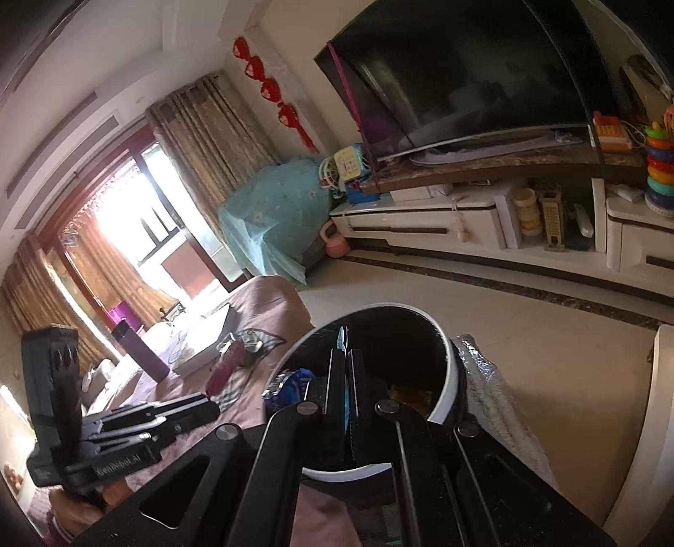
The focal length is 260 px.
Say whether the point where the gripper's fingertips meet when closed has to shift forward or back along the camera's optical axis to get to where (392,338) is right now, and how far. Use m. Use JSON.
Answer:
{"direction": "forward", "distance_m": 0.172}

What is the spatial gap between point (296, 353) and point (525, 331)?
28.21 inches

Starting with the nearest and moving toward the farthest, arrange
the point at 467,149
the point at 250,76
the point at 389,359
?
the point at 389,359, the point at 467,149, the point at 250,76

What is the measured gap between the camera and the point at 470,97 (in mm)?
667

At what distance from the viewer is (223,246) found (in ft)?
7.742

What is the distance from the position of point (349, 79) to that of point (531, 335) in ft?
4.362

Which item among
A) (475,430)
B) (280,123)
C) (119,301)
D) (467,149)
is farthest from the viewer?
(119,301)

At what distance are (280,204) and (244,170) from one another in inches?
38.04

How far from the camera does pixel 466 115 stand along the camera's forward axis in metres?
0.740

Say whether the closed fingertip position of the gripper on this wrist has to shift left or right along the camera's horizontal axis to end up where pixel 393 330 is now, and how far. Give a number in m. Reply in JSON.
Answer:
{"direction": "right", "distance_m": 0.059}

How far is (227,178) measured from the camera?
2182mm

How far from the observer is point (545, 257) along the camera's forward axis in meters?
0.678

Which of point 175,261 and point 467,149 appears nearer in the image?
point 467,149

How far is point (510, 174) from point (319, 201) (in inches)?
49.84

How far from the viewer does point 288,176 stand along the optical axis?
1.724 metres

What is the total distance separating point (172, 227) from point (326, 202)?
2.808 metres

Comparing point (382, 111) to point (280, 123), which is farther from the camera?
point (280, 123)

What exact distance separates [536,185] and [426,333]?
2.764 ft

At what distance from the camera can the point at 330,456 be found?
0.069 m

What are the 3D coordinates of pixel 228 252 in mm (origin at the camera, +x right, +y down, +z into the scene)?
(-1139, -376, 2407)

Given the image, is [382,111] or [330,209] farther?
[330,209]

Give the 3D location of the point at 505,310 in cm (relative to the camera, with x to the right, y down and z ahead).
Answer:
(55.9, 6.9, 76.1)

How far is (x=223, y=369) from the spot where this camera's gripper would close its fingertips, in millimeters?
105

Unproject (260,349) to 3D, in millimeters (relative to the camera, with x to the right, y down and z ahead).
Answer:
(-132, 97, 400)

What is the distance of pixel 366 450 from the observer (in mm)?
69

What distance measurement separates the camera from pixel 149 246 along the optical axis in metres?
2.999

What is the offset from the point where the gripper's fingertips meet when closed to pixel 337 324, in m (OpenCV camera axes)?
(-0.007, 0.006, 0.194)
